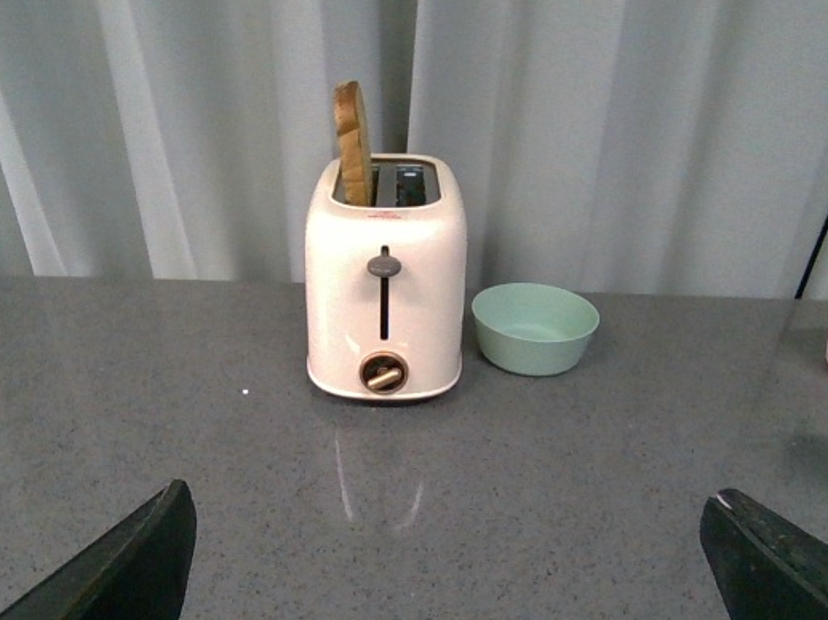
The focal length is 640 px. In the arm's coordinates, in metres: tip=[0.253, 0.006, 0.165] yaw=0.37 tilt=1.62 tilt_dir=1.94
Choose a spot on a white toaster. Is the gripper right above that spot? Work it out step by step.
White toaster: at (384, 264)
Where the gripper would land: below the image
Error right in the image: about -0.005 m
Error up in the image: about 0.349 m
Image right, in the arm's axes = (cos(yaw), sin(yaw)) = (cos(0.37), sin(0.37)) = (0.932, 0.362)
Image up, in the arm's axes = (-sin(yaw), cos(yaw)) = (-0.362, 0.932)
Move = error right * image right + error up * image up = -0.005 * (0.932, 0.362) + 0.349 * (-0.362, 0.932) = (-0.131, 0.323) m
Target = tip + move = (0.253, 0.006) + (-0.131, 0.323) = (0.122, 0.329) m
Distance to move = sqrt((-0.131)^2 + 0.323^2) = 0.349 m
Lined up (within 0.02 m)? 0.349 >= 0.02, so no
